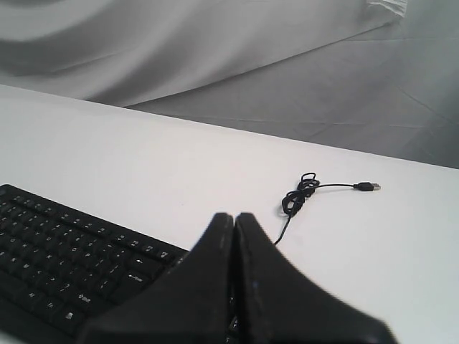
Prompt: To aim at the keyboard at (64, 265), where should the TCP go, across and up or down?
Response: 16.2 cm left; 14.9 cm down.

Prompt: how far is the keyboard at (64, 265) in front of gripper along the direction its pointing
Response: About 19.5 cm.

